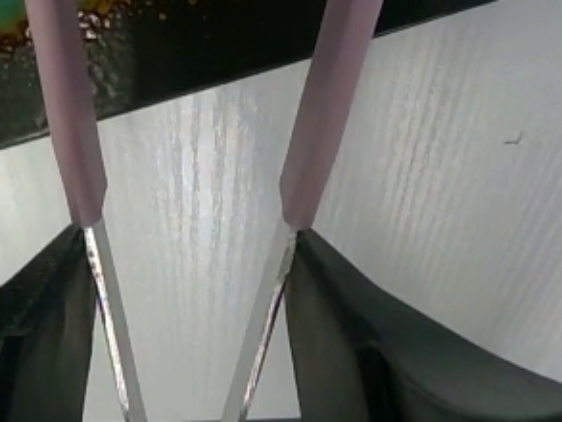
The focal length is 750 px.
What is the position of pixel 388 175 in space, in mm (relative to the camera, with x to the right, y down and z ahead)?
(30, -10, 217)

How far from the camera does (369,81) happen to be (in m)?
0.186

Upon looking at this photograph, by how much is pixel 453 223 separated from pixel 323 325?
0.468ft

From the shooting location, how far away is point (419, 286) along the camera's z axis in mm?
269

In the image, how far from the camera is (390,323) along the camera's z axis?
0.315 ft

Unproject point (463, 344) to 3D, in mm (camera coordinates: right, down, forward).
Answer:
(21, 15, 91)

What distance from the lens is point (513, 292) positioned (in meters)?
0.277

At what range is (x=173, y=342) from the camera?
287mm

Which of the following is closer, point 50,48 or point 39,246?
point 50,48

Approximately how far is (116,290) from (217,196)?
0.061 m

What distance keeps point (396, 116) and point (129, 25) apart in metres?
0.082

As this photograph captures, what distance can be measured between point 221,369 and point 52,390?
211mm

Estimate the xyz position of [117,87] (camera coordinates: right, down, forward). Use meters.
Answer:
(-0.033, -0.025, 0.149)

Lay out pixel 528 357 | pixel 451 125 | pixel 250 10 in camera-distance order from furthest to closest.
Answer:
pixel 528 357, pixel 451 125, pixel 250 10

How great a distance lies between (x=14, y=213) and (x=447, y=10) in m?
0.137

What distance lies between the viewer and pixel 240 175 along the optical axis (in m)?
0.210

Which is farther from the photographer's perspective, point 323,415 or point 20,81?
point 20,81

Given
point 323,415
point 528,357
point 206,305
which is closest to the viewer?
point 323,415

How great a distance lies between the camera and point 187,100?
18.4 centimetres

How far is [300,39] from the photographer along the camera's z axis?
0.468 ft

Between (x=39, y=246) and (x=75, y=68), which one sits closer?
(x=75, y=68)

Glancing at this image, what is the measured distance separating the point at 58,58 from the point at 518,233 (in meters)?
0.170

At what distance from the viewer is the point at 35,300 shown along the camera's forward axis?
0.098 metres
